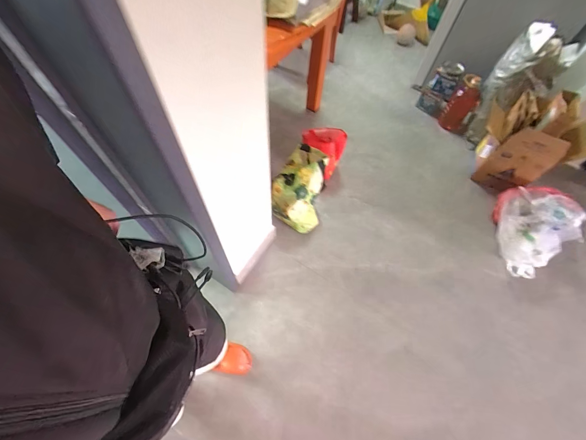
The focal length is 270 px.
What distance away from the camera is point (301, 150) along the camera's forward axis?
1.350m

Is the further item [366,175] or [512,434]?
[366,175]

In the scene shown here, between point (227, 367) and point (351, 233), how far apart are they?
84.7 centimetres

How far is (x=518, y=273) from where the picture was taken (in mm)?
1279

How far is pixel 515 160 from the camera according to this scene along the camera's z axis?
4.768 feet

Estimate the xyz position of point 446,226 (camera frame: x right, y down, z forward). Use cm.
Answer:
(85.5, 3.6, 150.2)

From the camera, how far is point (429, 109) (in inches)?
76.81

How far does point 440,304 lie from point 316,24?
133.9 cm

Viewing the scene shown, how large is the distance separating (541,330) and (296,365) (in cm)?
111.5

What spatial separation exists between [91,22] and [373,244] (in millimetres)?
1333

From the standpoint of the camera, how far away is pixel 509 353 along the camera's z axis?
3.834 feet

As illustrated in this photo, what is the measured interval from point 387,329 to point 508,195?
3.400 ft

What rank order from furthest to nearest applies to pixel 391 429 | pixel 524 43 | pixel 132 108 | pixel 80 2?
pixel 524 43 → pixel 391 429 → pixel 132 108 → pixel 80 2

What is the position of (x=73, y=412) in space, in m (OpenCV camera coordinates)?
(-0.185, 0.162, 0.229)

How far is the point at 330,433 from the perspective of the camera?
1.003 metres

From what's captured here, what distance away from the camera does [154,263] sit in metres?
0.437

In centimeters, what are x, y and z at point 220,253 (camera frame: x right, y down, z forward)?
(-24.9, 11.5, 92.4)

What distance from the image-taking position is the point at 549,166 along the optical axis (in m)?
1.402

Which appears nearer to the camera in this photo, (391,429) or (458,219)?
(391,429)

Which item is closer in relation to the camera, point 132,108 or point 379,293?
point 132,108

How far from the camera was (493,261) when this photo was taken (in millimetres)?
1399

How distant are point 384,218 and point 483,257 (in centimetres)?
53.7

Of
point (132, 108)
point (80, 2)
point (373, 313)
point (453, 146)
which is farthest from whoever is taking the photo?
point (453, 146)
